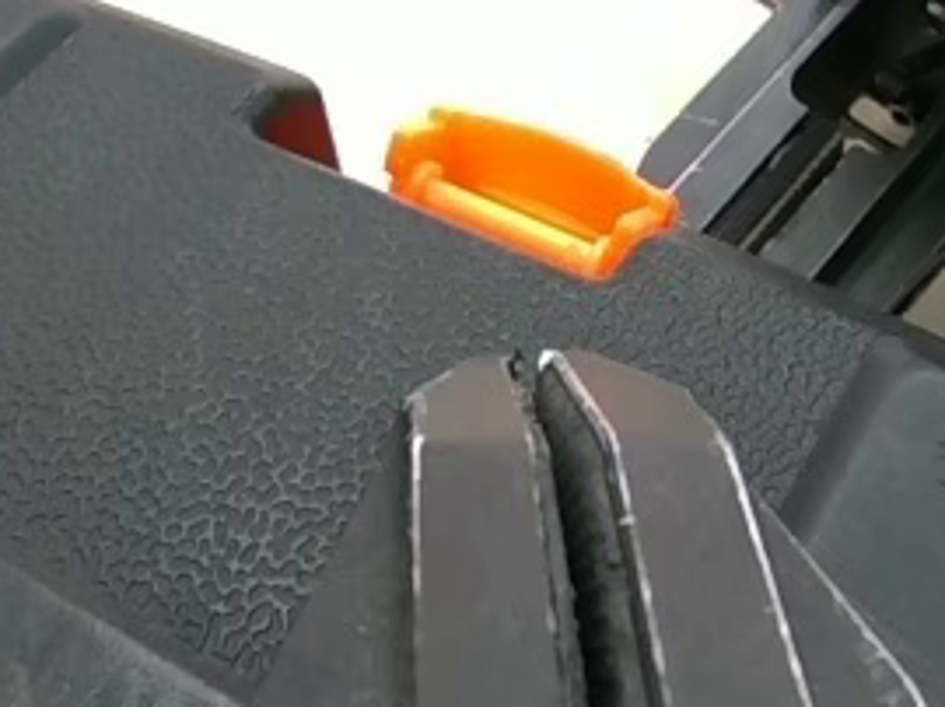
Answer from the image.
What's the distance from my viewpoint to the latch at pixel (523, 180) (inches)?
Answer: about 5.6 inches
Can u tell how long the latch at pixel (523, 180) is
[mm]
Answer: about 29 millimetres
